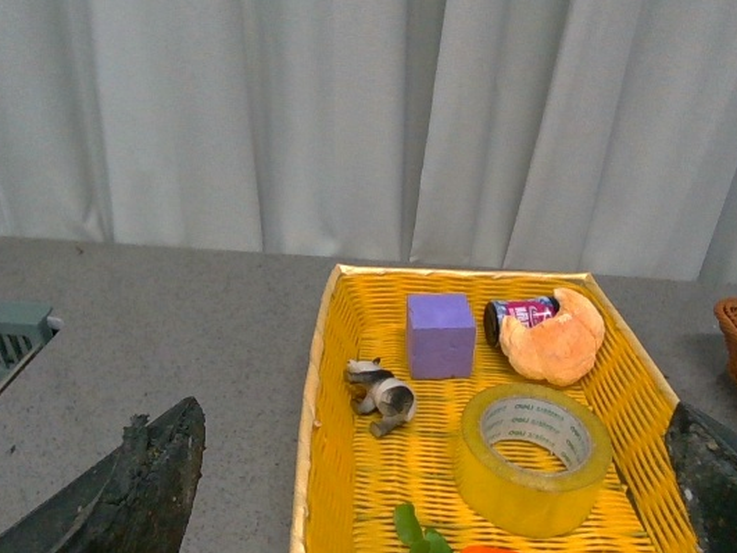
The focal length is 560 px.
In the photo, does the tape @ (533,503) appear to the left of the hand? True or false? False.
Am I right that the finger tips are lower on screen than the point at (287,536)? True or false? False.
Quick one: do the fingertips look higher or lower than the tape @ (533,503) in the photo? Higher.
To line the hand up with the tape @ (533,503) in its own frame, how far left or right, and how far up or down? 0.093 m to the right, 0.223 m down.
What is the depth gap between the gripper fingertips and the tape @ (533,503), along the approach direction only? 0.177 m.
